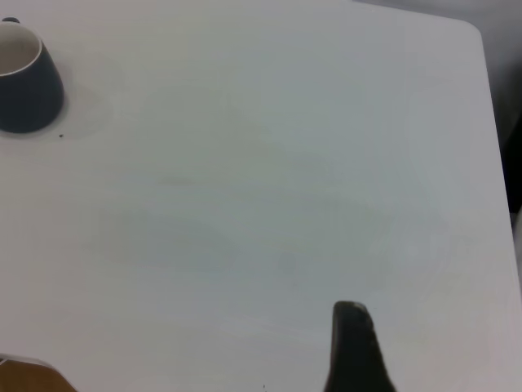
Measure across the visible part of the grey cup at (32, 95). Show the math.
Actual size ≈ 10.5 cm
Endpoints: (32, 31), (32, 131)
Apparent size = 131 - 31 = 100 px
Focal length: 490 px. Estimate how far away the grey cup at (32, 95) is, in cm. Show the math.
Depth = focal length × actual size / apparent size = 490 × 10.5 / 100 = 51.5 cm
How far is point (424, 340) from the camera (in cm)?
47.8
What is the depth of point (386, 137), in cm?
59.1
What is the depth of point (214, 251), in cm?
50.0
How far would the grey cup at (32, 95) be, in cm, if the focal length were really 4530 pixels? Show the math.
Depth = focal length × actual size / apparent size = 4530 × 10.5 / 100 = 475.6 cm
